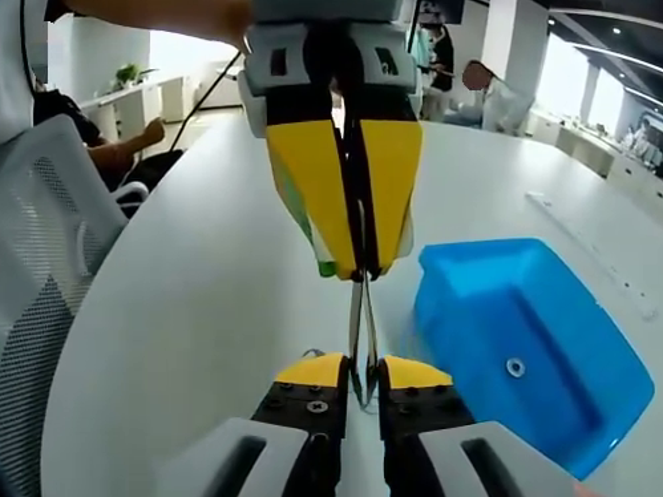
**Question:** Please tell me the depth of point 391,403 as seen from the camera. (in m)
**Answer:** Somewhere near 0.073 metres.

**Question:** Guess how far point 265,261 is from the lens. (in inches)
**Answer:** It's about 9.2 inches away.

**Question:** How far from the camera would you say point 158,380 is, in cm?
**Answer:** That's 13.8 centimetres.

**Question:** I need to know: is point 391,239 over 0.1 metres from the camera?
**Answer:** no

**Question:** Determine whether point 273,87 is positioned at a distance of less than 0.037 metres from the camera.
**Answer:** no

